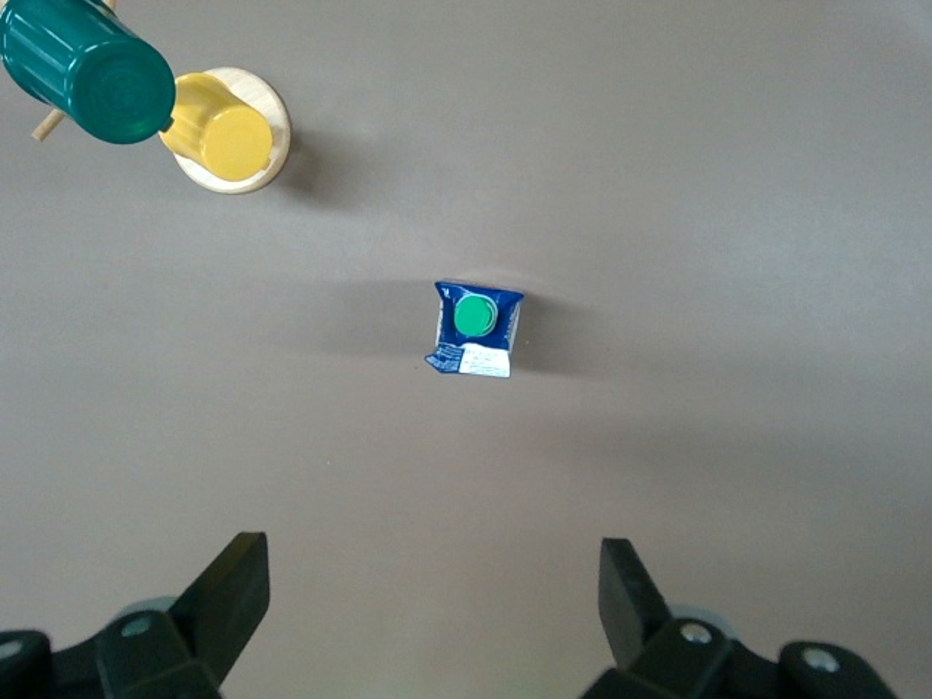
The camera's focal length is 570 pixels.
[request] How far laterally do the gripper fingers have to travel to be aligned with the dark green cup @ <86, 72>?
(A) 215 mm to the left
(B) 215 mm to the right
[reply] A
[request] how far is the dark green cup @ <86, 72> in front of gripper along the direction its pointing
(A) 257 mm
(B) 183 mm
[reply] B
